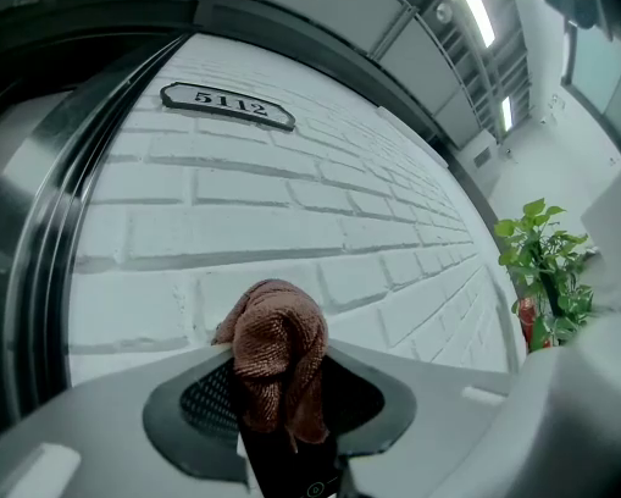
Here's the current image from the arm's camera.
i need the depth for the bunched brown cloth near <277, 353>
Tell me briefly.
Estimated at 0.080 m.
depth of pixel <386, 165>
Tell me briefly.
Looks like 0.550 m.
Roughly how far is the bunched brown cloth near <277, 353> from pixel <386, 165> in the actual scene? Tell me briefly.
roughly 0.620 m
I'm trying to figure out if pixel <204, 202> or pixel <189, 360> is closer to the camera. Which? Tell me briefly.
Pixel <189, 360> is closer to the camera.
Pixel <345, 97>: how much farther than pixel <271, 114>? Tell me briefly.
It's 0.713 m deeper.
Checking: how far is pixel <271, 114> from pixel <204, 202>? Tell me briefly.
About 0.276 m, straight-line.
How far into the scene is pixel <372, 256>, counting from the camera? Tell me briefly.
0.270 m, roughly.
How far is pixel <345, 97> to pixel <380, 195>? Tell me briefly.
Estimated: 1.095 m.
